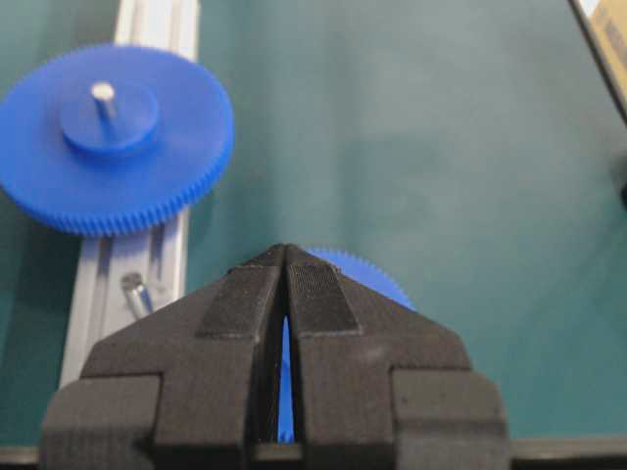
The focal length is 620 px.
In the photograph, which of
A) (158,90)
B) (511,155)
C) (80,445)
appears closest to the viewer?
(80,445)

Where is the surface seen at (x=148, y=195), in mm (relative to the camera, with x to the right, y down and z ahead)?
(-91, -21, 371)

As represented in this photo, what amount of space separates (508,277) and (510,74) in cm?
19.5

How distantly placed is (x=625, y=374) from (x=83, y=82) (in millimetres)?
390

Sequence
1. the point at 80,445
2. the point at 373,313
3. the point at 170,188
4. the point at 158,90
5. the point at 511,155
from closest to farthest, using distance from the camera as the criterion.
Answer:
the point at 80,445, the point at 373,313, the point at 170,188, the point at 158,90, the point at 511,155

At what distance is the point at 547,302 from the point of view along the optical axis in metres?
0.397

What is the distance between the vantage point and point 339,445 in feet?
0.282

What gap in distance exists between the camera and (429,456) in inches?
3.10

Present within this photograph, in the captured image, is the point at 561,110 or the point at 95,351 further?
the point at 561,110

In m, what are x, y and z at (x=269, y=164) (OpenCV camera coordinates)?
(-0.023, -0.047, 0.445)

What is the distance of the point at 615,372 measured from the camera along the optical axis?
1.223 ft

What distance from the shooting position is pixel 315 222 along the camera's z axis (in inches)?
16.50

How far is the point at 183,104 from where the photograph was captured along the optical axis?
0.409 m

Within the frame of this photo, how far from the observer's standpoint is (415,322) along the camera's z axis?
103mm

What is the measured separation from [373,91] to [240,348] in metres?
0.420

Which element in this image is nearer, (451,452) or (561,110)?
(451,452)

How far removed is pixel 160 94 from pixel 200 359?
349 millimetres

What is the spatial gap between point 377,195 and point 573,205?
0.140 metres

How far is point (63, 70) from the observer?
0.423 metres

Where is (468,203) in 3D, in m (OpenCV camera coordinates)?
(0.117, -0.019, 0.436)

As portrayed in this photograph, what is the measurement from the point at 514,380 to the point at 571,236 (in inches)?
4.67

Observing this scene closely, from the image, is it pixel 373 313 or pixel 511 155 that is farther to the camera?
pixel 511 155

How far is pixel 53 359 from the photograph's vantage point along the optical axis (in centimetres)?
35.7
